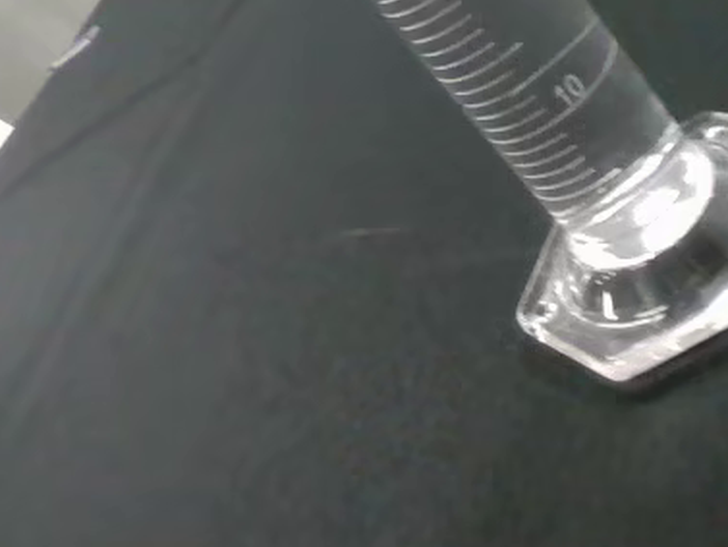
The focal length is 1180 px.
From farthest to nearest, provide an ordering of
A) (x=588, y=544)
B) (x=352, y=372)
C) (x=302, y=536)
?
(x=352, y=372) > (x=302, y=536) > (x=588, y=544)

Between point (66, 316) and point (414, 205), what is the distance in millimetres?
179

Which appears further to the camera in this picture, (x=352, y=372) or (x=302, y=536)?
(x=352, y=372)

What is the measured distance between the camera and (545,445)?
0.676 ft

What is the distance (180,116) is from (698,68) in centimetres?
28.8

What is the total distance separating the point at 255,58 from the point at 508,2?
1.028 ft

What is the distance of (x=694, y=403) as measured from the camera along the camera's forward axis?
18.9cm

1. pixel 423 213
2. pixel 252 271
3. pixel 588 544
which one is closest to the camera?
pixel 588 544

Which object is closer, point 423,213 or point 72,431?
point 423,213

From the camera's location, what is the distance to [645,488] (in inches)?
7.23

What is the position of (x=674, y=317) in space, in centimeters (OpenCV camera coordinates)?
(5.2, 0.8, 19.9)

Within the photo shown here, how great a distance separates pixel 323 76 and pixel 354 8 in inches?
1.58

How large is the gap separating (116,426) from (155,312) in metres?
0.050

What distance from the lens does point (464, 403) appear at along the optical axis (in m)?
0.230

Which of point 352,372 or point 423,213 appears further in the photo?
point 423,213

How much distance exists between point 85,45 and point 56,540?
1.660 feet

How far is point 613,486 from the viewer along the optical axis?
0.188m

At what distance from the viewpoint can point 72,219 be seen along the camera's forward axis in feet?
1.673

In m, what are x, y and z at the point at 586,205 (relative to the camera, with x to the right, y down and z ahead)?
(0.037, -0.011, 0.201)

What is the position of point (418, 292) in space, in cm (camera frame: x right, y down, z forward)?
(1.2, 0.4, 27.0)

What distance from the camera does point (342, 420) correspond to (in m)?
0.256

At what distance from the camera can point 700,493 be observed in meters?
0.176

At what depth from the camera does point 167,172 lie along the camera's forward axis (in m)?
0.464
